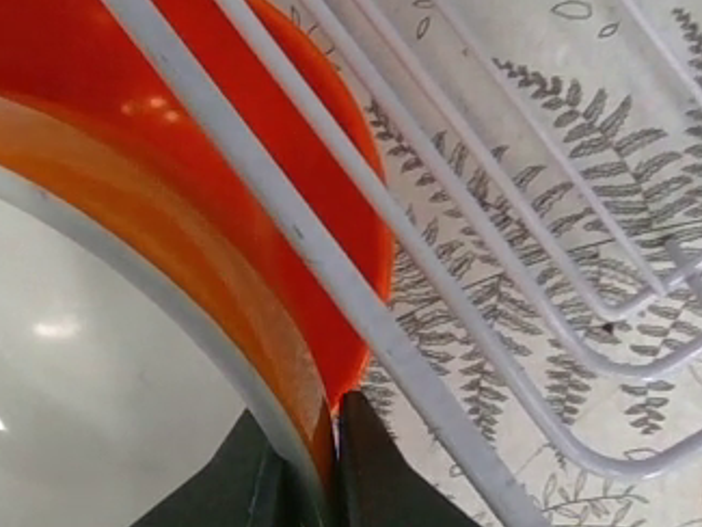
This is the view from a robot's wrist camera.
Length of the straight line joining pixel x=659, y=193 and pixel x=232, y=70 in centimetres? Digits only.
10.2
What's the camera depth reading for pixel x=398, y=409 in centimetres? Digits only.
24.0
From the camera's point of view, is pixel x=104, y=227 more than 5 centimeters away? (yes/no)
yes
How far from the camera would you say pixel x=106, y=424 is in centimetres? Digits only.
15.4
